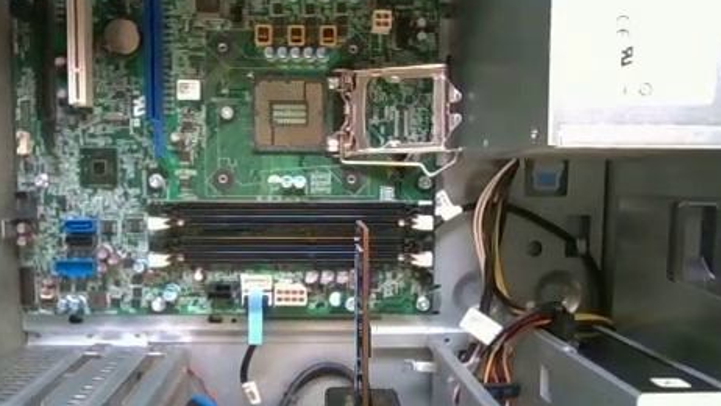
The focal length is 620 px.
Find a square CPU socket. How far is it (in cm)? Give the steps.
Pixel: (287, 103)
Endpoints: (290, 80), (290, 150)
Apparent size = 150 − 80 = 70 px
Physical size ≈ 4.0 cm
Depth = focal length × physical size / apparent size = 620 × 4.0 / 70 = 35.4 cm
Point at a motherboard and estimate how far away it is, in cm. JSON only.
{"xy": [194, 36], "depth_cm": 35.3}
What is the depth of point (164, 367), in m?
0.335
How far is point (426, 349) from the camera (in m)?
0.379
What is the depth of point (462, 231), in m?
0.377
